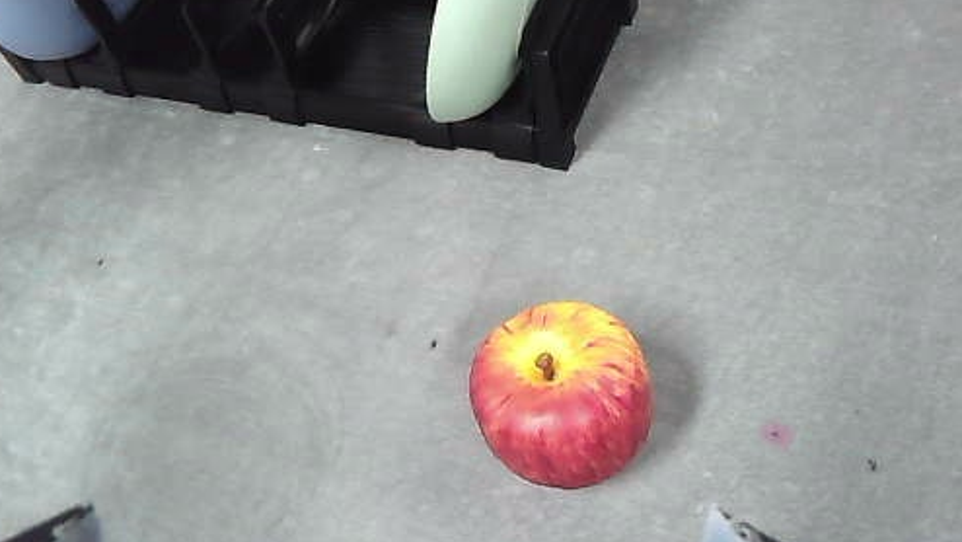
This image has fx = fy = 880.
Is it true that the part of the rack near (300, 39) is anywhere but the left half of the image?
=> No
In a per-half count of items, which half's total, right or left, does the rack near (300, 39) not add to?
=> Right
